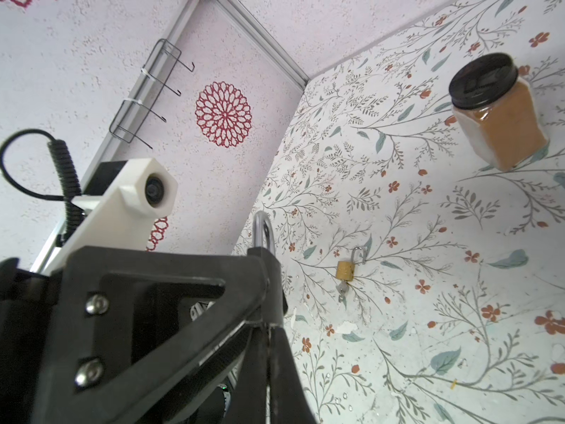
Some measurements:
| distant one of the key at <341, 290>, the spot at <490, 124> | key at <341, 290> |
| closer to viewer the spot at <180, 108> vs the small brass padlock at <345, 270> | small brass padlock at <345, 270> |
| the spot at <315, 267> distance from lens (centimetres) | 40.0 |
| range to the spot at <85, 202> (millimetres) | 140 |
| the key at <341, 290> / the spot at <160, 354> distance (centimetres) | 29.4 |
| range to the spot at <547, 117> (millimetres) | 251 |
